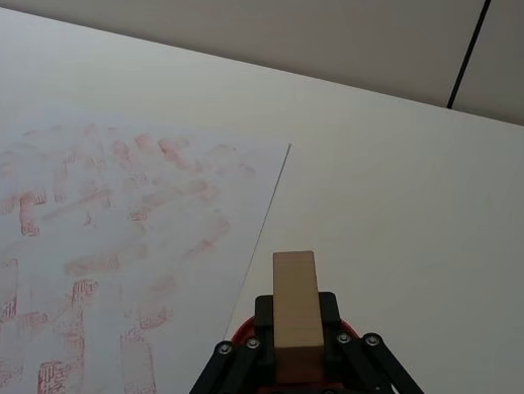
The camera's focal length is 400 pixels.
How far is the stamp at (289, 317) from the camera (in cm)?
15.8
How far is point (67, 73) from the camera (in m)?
0.37
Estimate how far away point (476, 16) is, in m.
0.32
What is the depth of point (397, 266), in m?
0.23
